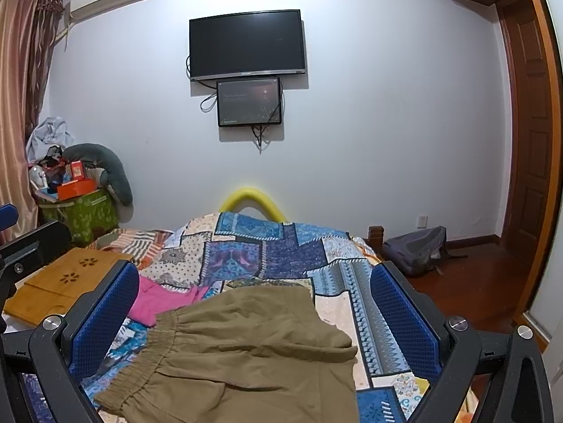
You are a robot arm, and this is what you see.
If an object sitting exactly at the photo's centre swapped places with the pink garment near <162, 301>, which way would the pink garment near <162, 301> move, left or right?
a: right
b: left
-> a
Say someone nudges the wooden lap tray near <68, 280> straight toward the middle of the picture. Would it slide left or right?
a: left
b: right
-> b
